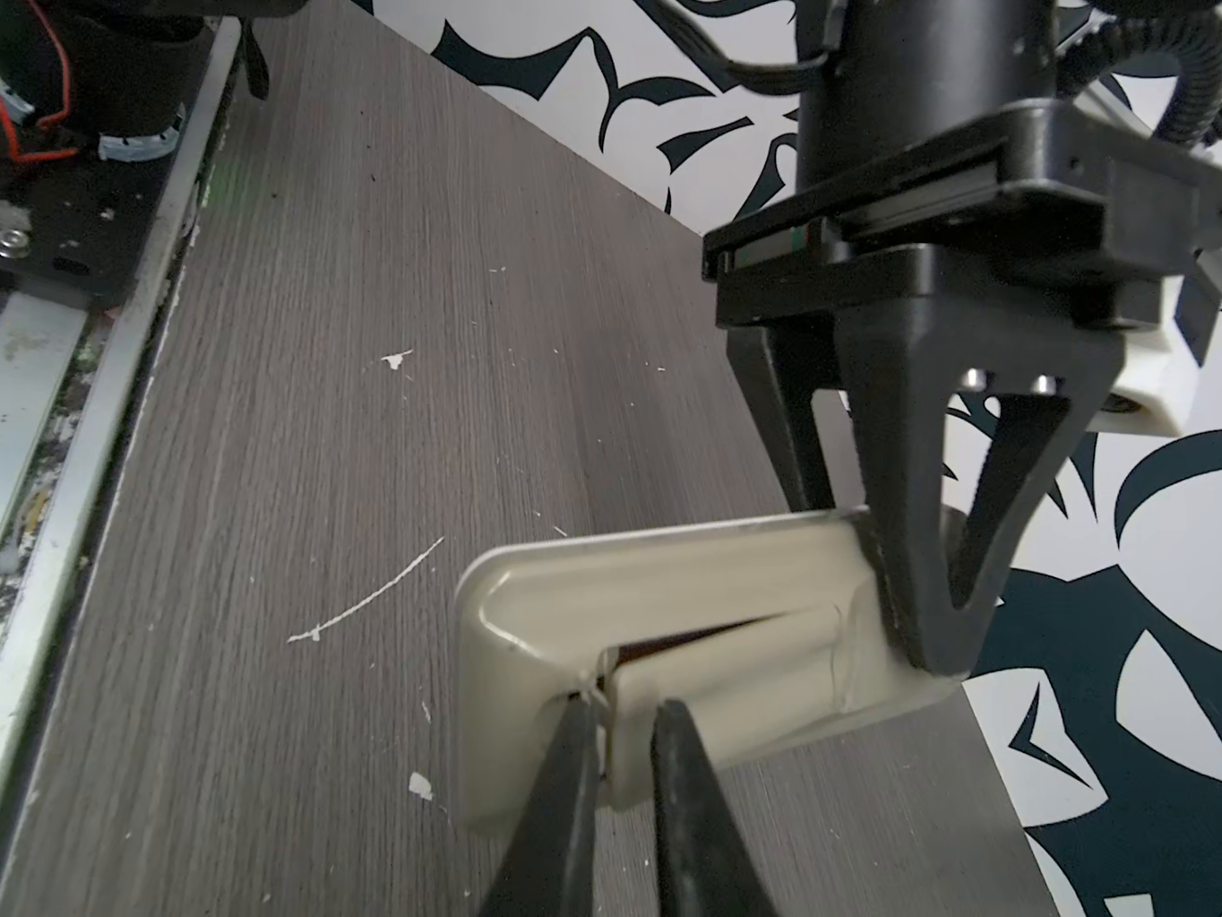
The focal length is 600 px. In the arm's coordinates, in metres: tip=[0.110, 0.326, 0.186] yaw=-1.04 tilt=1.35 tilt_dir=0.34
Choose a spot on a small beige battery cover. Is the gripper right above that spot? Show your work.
Small beige battery cover: at (727, 616)
Going straight down, the gripper lands at: (624, 729)
Error right in the image ≈ 0.014 m
Error up in the image ≈ 0.017 m
Image right, in the arm's axes = (cos(yaw), sin(yaw)) = (cos(-1.04), sin(-1.04)) = (0.506, -0.862)
Image up, in the arm's axes = (-sin(yaw), cos(yaw)) = (0.862, 0.506)
Move = error right × image right + error up × image up = 0.014 × (0.506, -0.862) + 0.017 × (0.862, 0.506) = (0.022, -0.003) m
New position = tip + move = (0.110, 0.326) + (0.022, -0.003) = (0.132, 0.323) m
Distance to move = √(0.022² + (-0.003)²) = 0.022 m
Lined up (within 0.02 m)? 0.022 ≥ 0.02, so no
